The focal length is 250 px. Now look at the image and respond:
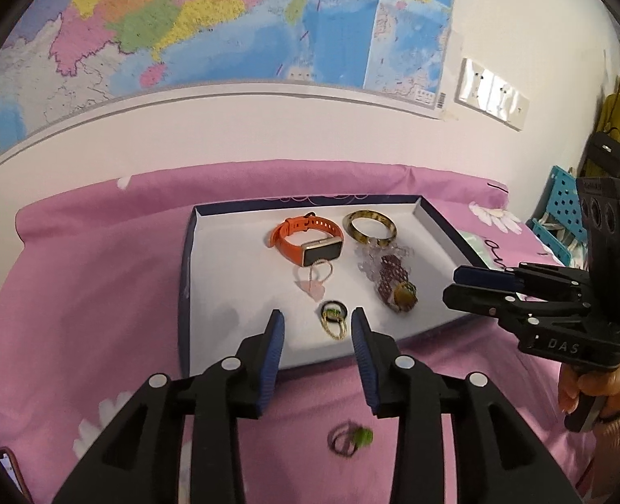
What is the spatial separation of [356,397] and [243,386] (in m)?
0.11

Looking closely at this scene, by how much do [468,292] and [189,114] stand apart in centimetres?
34.4

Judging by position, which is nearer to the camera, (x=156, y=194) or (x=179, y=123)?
(x=179, y=123)

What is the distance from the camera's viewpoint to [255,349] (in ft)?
0.29

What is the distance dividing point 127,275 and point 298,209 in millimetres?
200

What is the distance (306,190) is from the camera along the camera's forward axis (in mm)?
341

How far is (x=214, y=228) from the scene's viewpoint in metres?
0.26

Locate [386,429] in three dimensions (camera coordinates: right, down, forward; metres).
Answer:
(0.051, 0.121, 0.134)

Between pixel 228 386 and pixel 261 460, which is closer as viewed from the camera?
pixel 228 386

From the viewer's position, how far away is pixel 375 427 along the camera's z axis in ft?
0.44

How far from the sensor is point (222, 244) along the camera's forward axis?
0.25m

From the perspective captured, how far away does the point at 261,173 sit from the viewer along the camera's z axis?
1.033 feet

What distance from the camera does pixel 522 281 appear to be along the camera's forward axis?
0.457ft

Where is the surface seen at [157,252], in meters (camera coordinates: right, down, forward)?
(-0.157, 0.001, 0.224)

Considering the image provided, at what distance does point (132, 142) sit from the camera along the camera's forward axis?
0.807ft

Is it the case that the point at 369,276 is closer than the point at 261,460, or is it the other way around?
the point at 261,460

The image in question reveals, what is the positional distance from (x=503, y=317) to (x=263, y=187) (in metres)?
0.30

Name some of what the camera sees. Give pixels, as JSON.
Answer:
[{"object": "mottled amber bangle", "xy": [369, 230]}, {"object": "pink beaded ring", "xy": [314, 281]}, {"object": "orange smart band", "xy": [304, 242]}]
